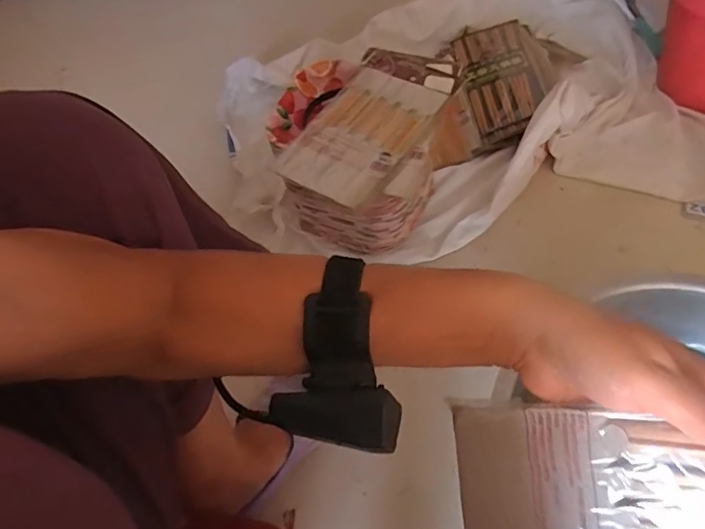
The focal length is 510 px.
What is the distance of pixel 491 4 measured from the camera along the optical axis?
37.67 inches

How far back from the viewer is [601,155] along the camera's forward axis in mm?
782

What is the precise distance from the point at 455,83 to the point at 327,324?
0.447 metres

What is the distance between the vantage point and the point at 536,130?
0.694 metres

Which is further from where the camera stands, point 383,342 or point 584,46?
point 584,46

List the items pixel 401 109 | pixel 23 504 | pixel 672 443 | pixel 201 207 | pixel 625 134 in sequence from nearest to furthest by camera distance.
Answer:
pixel 23 504, pixel 672 443, pixel 201 207, pixel 401 109, pixel 625 134

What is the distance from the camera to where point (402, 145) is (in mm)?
582

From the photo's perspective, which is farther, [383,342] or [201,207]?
[201,207]

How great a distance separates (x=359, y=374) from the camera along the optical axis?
0.291 m

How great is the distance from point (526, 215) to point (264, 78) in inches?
20.71

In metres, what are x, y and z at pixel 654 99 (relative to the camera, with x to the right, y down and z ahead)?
(0.524, -0.287, 0.830)

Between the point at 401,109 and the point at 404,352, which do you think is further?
the point at 401,109

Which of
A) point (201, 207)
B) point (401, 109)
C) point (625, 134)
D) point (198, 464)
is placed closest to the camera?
point (201, 207)

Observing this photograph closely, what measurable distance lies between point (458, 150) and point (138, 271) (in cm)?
61.9

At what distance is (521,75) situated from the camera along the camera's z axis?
832mm

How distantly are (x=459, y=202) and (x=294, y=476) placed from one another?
0.429 m

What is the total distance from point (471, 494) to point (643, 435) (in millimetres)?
117

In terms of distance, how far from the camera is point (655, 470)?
0.256 m

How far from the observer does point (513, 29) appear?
0.903m

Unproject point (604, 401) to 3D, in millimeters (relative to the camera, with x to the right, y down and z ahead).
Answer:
(127, 69, 248)

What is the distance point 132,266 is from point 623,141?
2.569 ft

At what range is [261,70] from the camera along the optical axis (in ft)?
3.004

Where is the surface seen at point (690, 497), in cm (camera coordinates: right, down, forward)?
(17.1, 11.8, 24.8)
